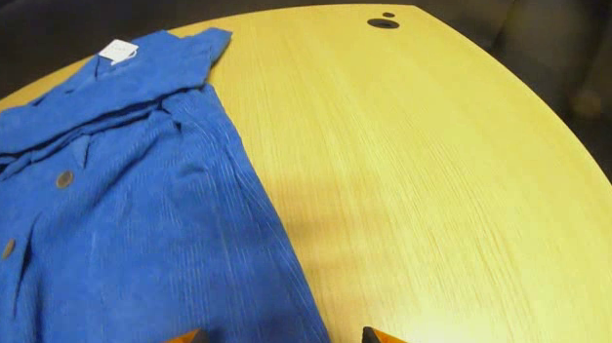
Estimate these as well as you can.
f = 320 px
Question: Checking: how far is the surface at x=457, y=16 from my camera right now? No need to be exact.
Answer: about 24 inches

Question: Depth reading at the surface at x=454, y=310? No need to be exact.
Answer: about 7 inches

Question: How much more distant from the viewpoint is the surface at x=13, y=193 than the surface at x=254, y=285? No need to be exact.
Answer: about 3 inches

